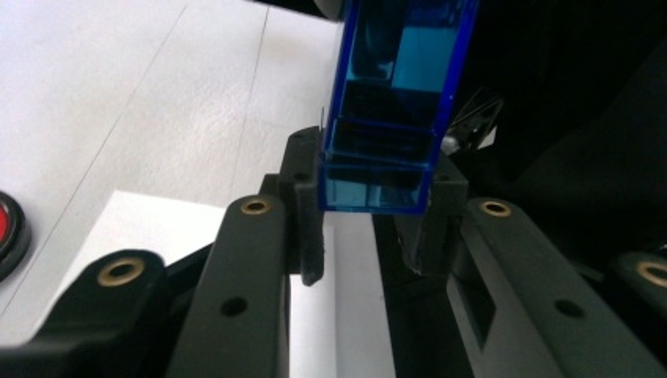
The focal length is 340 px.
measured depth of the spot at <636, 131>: 9.8 inches
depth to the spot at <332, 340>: 7.8 inches
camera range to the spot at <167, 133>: 10.4 inches
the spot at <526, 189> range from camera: 12.2 inches
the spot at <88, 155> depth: 9.1 inches
